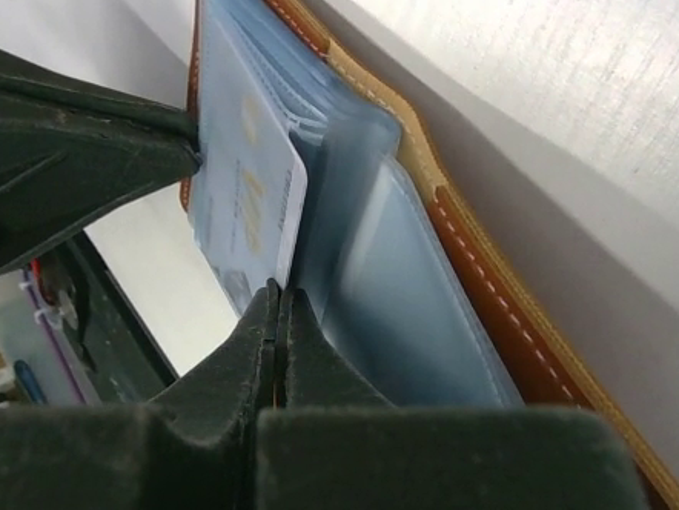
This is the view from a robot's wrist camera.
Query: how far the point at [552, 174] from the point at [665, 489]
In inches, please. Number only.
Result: 2.1
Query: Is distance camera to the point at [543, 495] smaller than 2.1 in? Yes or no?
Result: Yes.
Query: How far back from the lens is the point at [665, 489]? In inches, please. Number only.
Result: 4.0
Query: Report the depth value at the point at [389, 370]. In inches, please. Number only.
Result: 5.0
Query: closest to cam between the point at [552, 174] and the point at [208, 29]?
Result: point at [552, 174]
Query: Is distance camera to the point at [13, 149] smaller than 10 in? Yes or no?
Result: Yes.
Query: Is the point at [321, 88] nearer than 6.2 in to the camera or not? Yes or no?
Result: Yes.
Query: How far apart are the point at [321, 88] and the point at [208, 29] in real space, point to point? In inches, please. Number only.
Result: 1.8
